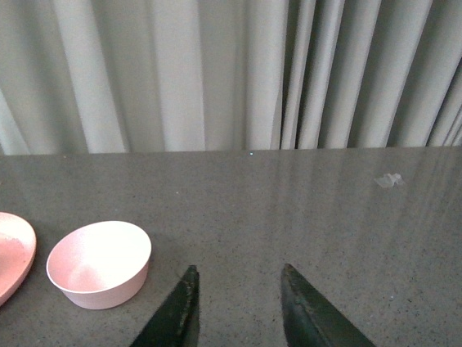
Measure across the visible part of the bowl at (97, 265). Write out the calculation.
Physical span ≈ 11.8 cm
Opposite edges: (68, 296), (138, 226)
Span in pixels = √((138 − 68)² + (296 − 226)²) = 99 px
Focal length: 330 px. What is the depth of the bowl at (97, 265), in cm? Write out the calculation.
Depth = focal length × physical span / span in pixels = 330 × 11.8 / 99 = 39.3 cm
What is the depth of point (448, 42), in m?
0.589
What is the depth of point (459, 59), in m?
0.603
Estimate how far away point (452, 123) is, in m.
0.684
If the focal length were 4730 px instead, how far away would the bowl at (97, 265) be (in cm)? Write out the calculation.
Depth = focal length × physical span / span in pixels = 4730 × 11.8 / 99 = 563.8 cm
